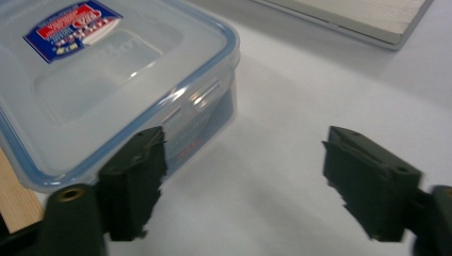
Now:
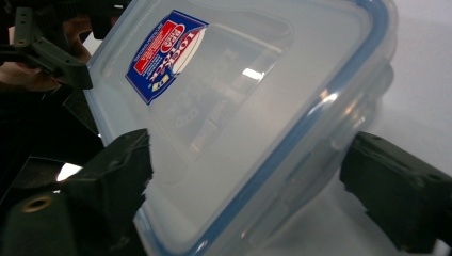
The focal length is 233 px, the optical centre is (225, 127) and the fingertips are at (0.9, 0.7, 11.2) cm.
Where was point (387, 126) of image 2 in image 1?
[238, 124]
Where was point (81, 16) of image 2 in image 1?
out of view
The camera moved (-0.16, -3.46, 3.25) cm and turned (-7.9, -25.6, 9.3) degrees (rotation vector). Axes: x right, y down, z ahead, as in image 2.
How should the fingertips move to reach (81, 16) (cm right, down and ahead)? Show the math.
In image 1: out of view, so can't triangulate
Estimated depth ≈ 21.8 cm
Right of the camera ≈ -13.7 cm
Down from the camera ≈ -10.5 cm
Offset = (right, down, depth) − fingertips = (-13.7, -10.5, 21.8) − (0.9, 0.7, 11.2) = (-14.6, -11.2, 10.6) cm
Would the fingertips close on that exact spot? no
